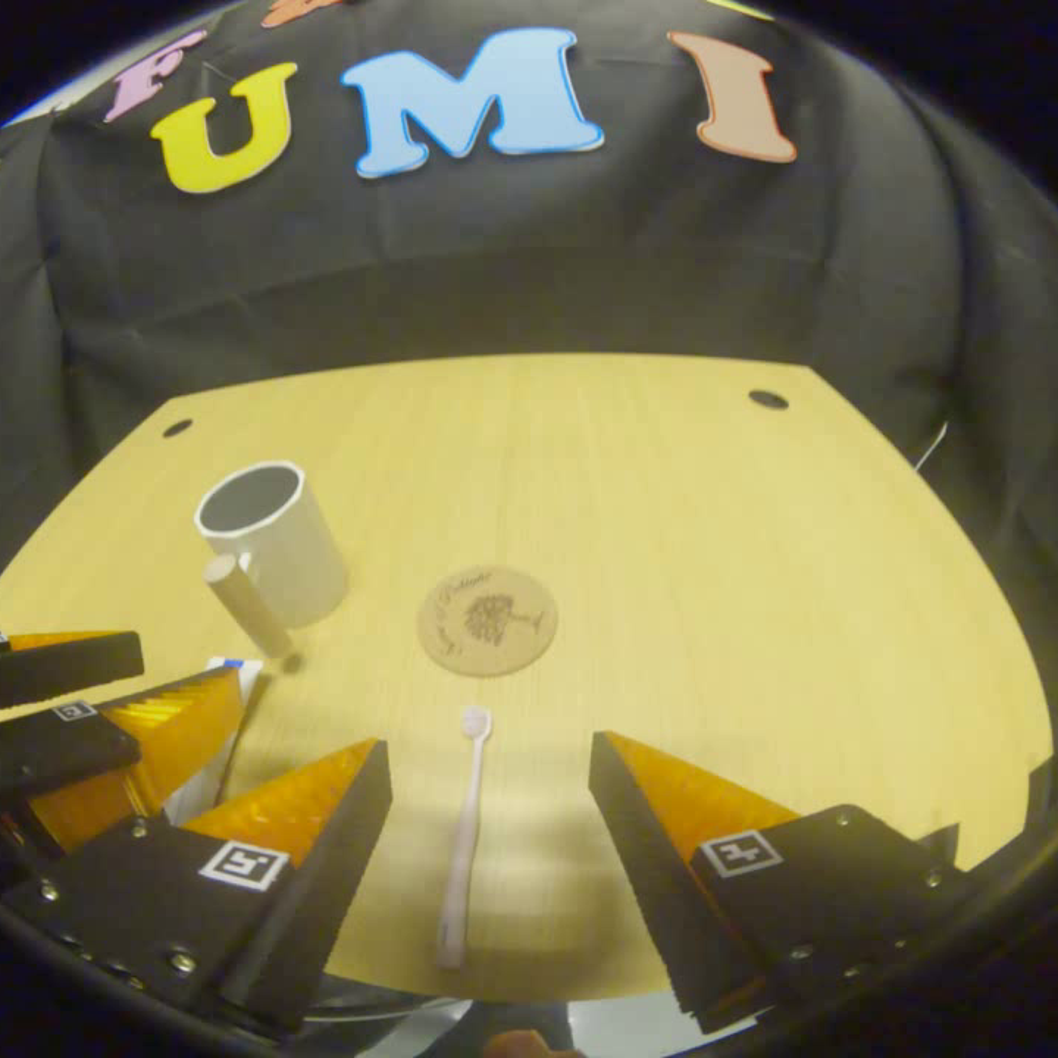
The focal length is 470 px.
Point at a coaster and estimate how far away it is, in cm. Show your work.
Location: (487, 614)
Endpoints: (419, 620), (556, 620)
Apparent span = 556 - 419 = 137 px
True span ≈ 7.9 cm
Distance = focal length · true span / apparent span = 470 · 7.9 / 137 = 27.1 cm
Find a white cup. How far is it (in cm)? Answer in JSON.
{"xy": [290, 548], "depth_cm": 23.7}
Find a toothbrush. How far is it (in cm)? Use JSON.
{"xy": [466, 847], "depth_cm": 17.0}
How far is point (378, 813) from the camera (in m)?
0.122
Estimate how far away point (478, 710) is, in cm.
22.7
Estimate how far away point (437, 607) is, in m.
0.277
